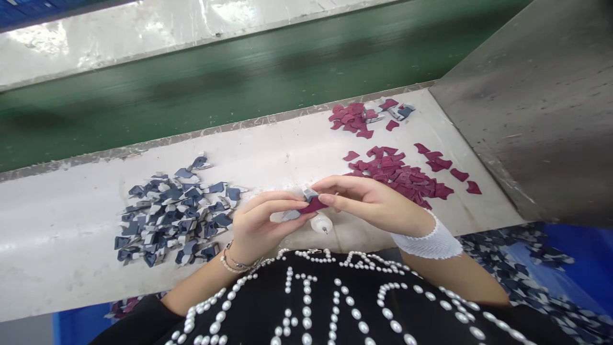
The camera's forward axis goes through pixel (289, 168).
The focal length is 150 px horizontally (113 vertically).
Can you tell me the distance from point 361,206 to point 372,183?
0.124ft

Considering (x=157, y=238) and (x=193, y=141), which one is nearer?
(x=157, y=238)

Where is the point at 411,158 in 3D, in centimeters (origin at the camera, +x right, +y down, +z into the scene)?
(26.0, -2.9, 32.1)

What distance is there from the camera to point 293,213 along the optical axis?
0.180 metres

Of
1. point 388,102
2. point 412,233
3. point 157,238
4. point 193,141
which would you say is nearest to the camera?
point 412,233

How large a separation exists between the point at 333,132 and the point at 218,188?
30.9 centimetres

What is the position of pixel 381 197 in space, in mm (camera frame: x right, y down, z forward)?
(99, 41, 163)

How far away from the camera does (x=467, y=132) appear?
0.314m

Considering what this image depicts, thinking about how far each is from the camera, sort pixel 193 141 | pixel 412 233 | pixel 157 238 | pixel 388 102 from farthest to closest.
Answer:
pixel 193 141 > pixel 388 102 > pixel 157 238 > pixel 412 233

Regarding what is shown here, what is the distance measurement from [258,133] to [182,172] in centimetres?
21.1

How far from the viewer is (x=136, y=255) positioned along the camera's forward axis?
301 millimetres

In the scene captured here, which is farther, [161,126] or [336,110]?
[161,126]

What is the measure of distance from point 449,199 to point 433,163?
0.098 metres

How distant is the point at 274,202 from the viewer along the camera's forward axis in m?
0.165

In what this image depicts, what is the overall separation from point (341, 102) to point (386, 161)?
216 mm

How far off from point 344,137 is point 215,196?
34.0 cm

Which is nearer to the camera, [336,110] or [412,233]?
[412,233]

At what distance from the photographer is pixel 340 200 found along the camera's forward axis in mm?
168

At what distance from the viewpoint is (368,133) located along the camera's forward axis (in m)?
0.337

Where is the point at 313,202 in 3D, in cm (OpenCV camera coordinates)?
(2.9, 5.3, 17.9)

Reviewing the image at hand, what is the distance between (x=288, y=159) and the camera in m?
0.345

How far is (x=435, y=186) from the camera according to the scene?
0.982 ft

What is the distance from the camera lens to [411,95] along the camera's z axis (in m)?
0.356
